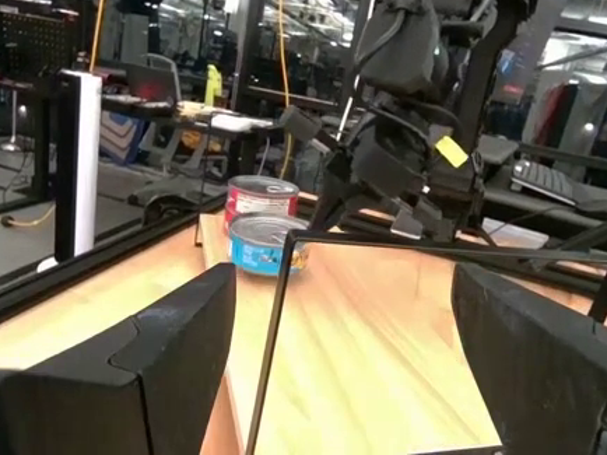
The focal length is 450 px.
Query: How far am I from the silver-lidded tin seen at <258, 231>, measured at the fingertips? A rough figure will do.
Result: The silver-lidded tin seen at <258, 231> is 35 centimeters away.
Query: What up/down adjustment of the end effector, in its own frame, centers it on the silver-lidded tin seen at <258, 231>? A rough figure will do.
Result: In the gripper's own frame, the vertical correction needed to align with the silver-lidded tin seen at <258, 231> is 12 centimeters down.
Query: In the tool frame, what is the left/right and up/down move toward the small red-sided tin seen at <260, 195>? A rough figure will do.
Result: The alignment correction needed for the small red-sided tin seen at <260, 195> in the gripper's frame is 6 centimeters left and 11 centimeters down.
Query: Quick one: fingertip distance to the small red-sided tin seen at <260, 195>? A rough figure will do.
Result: That's about 41 centimeters.
